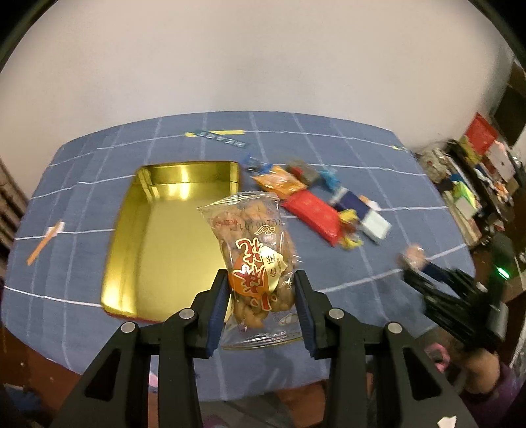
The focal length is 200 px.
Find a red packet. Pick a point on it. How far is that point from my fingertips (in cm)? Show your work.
Where the fingertips would meet: at (261, 276), depth: about 13.1 cm
Red packet: at (309, 208), depth: about 32.1 cm
Forward = object depth - fingertip depth = 32.1 - 13.1 = 19.0 cm
Right of the fingertips: about 7.7 cm
Down from the fingertips: about -5.9 cm
Total distance = sqrt(forward^2 + right^2 + down^2) = sqrt(19.0^2 + 7.7^2 + (-5.9)^2) = 21.3 cm
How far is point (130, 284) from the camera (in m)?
0.227
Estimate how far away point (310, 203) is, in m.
0.328
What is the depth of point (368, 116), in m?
0.558
